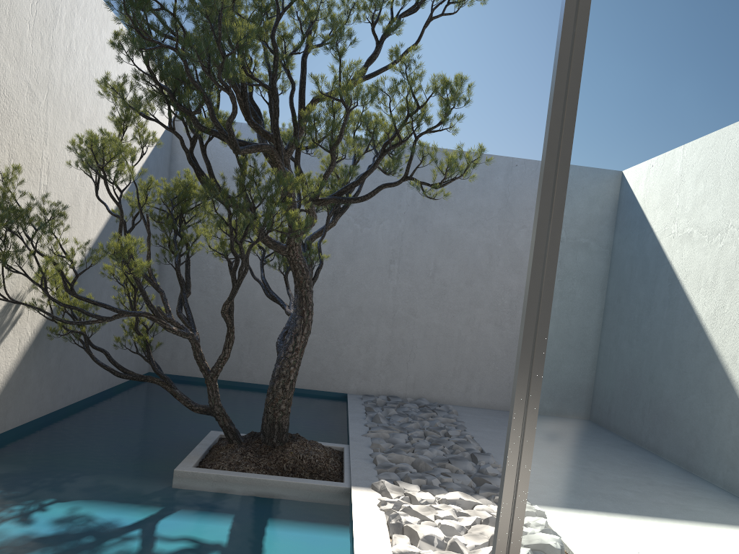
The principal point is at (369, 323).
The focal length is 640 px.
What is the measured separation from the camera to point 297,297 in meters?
4.01

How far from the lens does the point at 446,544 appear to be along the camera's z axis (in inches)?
114

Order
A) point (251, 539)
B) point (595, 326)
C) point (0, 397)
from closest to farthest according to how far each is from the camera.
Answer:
1. point (595, 326)
2. point (251, 539)
3. point (0, 397)

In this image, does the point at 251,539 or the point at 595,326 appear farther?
the point at 251,539

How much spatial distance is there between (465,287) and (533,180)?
1.37m

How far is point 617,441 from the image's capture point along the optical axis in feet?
3.55

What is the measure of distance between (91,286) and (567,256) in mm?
4699

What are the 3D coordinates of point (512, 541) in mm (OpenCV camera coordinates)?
(240, 365, 1069)

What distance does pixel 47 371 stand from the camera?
4431mm

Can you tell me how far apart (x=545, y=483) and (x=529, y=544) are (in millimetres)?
107

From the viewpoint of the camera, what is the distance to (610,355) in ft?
3.52

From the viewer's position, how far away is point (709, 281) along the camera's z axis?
3.53ft

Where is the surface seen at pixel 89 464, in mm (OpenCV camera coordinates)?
(-1595, 808, 3640)

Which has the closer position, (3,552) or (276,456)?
(3,552)

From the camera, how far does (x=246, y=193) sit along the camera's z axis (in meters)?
3.51

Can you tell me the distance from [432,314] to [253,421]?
2.53 m

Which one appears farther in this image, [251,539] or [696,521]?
[251,539]

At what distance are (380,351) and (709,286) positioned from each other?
590cm

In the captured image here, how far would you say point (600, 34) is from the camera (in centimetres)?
105

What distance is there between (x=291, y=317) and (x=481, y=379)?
3.42 meters

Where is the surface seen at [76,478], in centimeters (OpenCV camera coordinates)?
(-155, 82, 338)

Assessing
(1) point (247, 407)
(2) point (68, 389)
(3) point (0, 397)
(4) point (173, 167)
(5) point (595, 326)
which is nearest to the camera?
(5) point (595, 326)

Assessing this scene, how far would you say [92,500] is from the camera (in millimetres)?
3093
